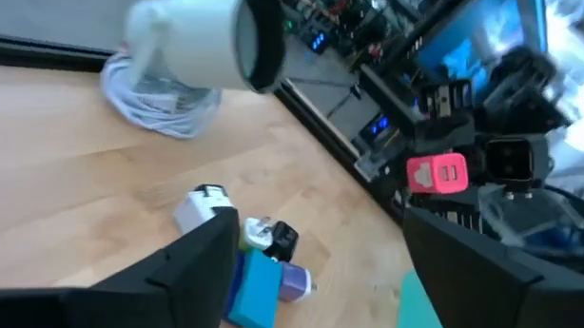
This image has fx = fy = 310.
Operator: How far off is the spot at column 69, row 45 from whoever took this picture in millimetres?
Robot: roughly 330 mm
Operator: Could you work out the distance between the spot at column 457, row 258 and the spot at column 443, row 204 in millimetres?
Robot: roughly 285 mm
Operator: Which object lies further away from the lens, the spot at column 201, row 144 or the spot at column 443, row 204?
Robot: the spot at column 201, row 144
